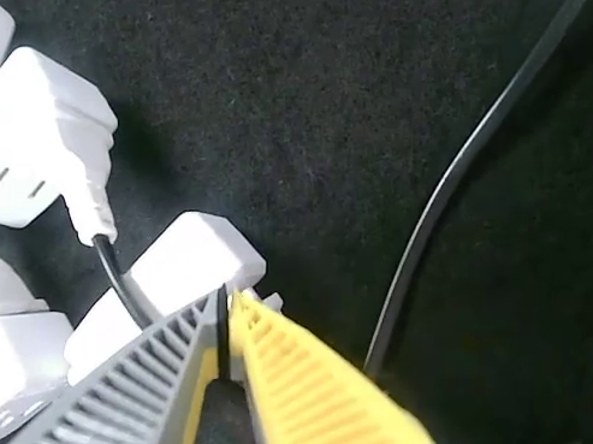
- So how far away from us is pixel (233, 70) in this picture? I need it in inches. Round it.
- Close to 6in.
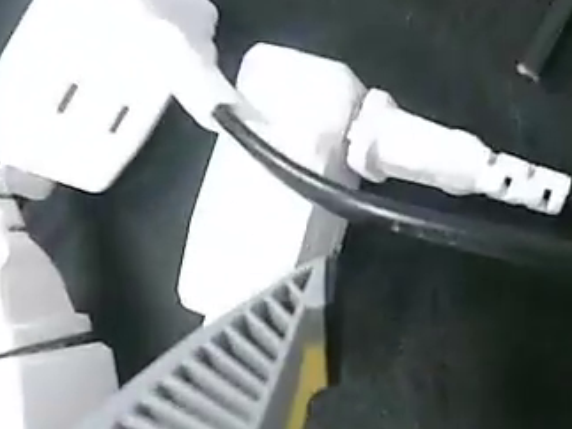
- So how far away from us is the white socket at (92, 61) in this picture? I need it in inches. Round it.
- Close to 6in.
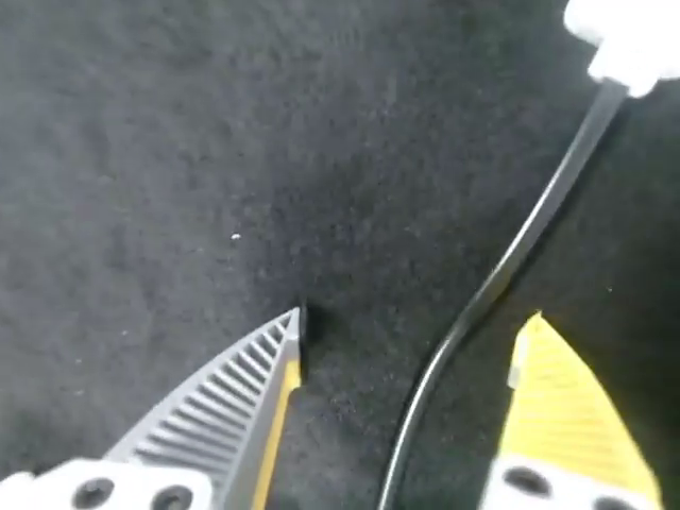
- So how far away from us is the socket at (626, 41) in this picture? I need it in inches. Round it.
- Close to 3in.
